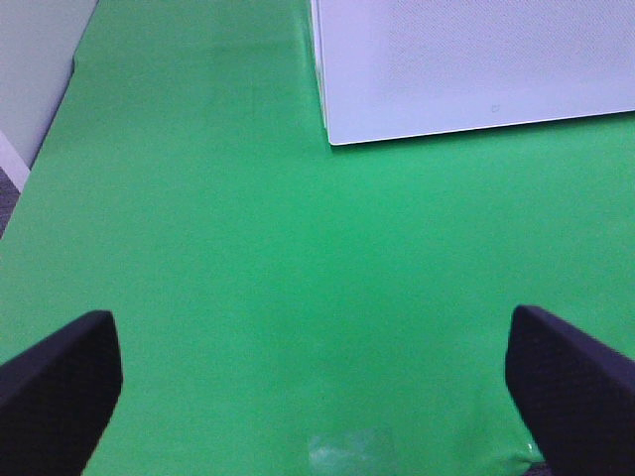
**Question:** the depth at the point at (599, 167)? No need to be exact.
**Answer:** It's roughly 51cm from the lens.

**Question:** closer to camera: the point at (348, 392) or the point at (521, 273)?
**Answer:** The point at (348, 392), by the look of it.

**Question:** Along the viewing direction, how far away is the point at (477, 310)? No need to be exact.
**Answer:** Looks like 41cm.

**Question:** Measure how far the point at (277, 373) and the point at (348, 392) are from each other. No need to be exact.
**Answer:** I'd say 6cm.

**Question:** Estimate how far from the lens the point at (277, 373) is. No need to be exact.
**Answer:** Maybe 39cm.

**Question:** So how far away from us is the point at (608, 301) in this picture? No need to be exact.
**Answer:** 41cm, roughly.

